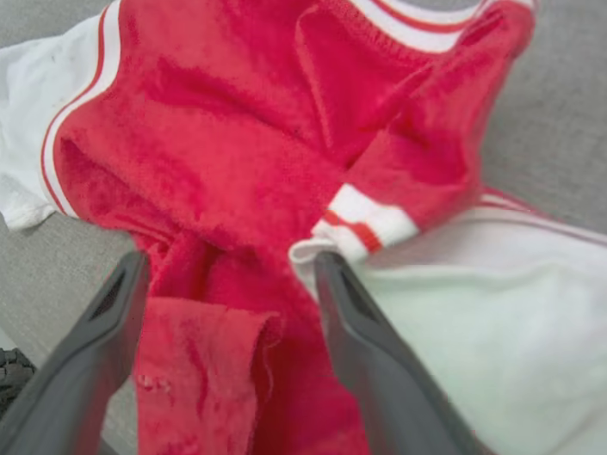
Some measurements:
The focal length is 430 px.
### Compared with the point at (127, 73), is the point at (121, 192) farther from the camera? True or false?
False.

### The point at (449, 26): less than 0.11 metres from camera? True or false?
False.

### Find the distance between the point at (57, 112) and the camera. (in m) Digits only.
0.210

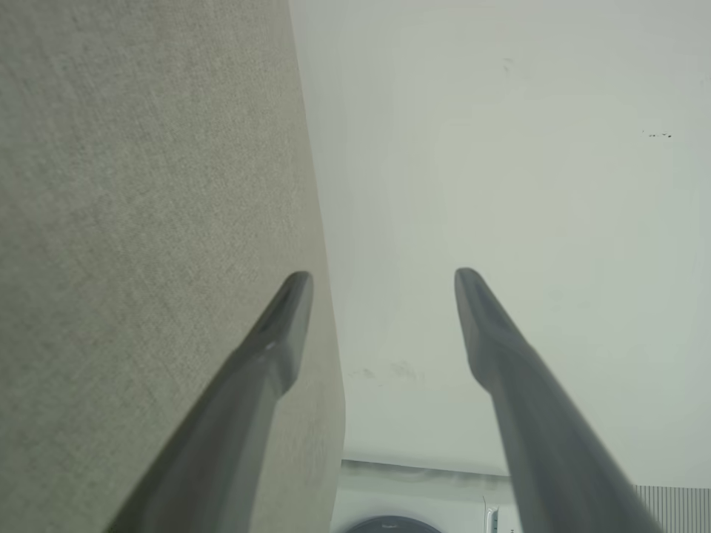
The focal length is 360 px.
### Compared with the point at (30, 286), is the point at (560, 209) farther from the camera? True or false?
True.

### The point at (18, 260): less than 0.2 metres from camera? True or false?
True.

### Find the distance between the point at (673, 467) and the camera. (in m) Digits only.
0.826

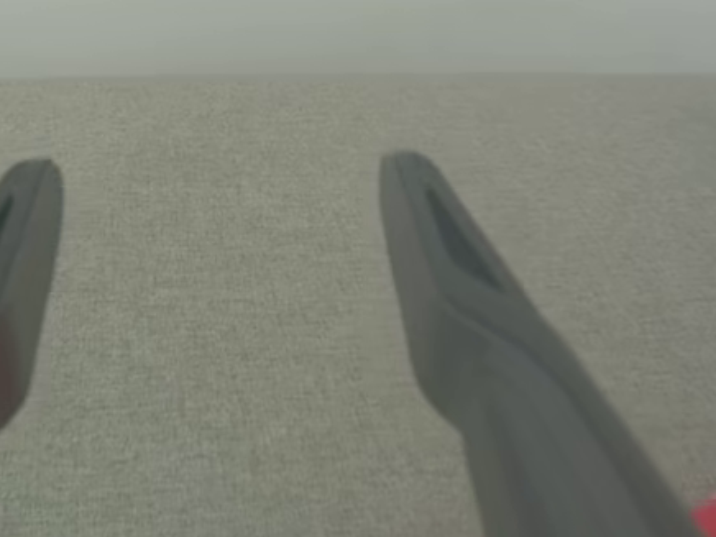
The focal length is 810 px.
### Compared with the point at (197, 353), is the point at (15, 375) farther from the camera? True or false?
False.

### The point at (324, 495): less than 0.6 metres from camera? True or false?
True.

### Find the distance between the point at (592, 178) and the camera. (in m) Digits only.
0.399

